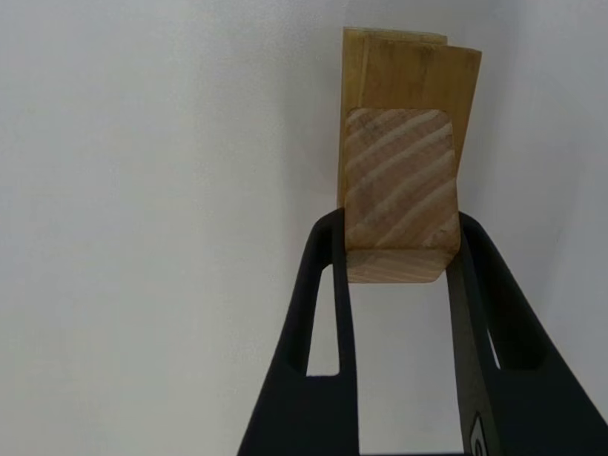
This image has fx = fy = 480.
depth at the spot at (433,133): 109 millimetres.
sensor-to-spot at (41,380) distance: 225 millimetres.
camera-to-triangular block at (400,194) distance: 106 millimetres.
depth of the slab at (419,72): 123 millimetres.
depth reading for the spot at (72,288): 204 millimetres.
